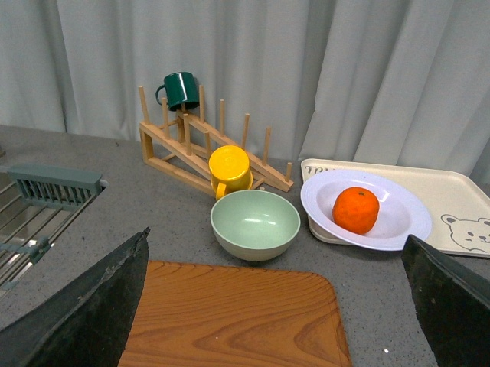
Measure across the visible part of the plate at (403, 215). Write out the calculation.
Physical span ≈ 22.8 cm
Opposite edges: (301, 190), (431, 229)
Apparent span = sqrt((431 - 301)^2 + (229 - 190)^2) = 136 px
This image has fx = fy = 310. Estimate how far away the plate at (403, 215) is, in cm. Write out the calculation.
Distance from the camera = focal length * physical span / apparent span = 310 * 22.8 / 136 = 52.0 cm
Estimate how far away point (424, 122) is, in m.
0.660
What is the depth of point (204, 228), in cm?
53.1
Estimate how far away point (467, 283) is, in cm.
7.4
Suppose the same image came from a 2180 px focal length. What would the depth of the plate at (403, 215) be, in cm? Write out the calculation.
Distance from the camera = focal length * physical span / apparent span = 2180 * 22.8 / 136 = 365.5 cm
